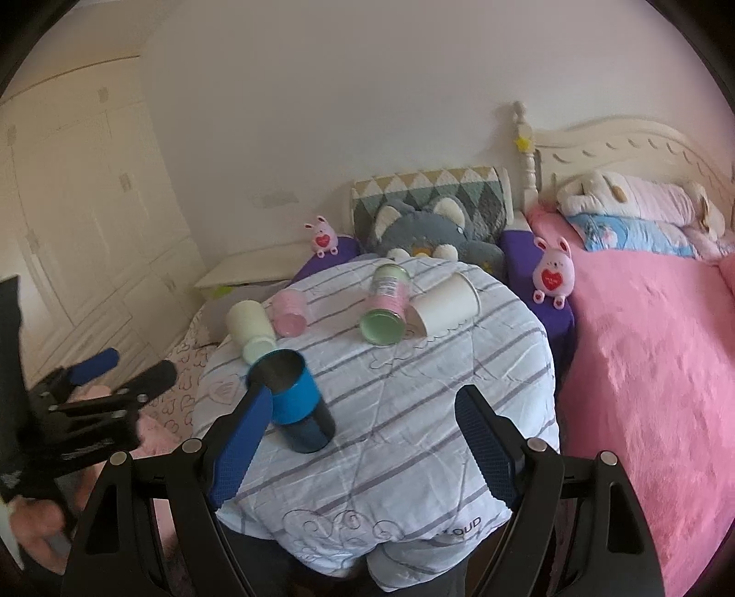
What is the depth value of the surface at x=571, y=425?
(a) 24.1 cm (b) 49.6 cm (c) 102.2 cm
(b)
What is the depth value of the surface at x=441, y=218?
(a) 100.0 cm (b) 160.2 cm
(a)
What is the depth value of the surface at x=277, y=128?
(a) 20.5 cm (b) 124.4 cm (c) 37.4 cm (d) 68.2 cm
(b)
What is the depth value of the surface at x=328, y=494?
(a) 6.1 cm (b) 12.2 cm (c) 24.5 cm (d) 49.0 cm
(c)
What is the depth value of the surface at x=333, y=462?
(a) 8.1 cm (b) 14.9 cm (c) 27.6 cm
(c)
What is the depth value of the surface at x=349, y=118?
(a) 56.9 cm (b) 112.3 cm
(b)
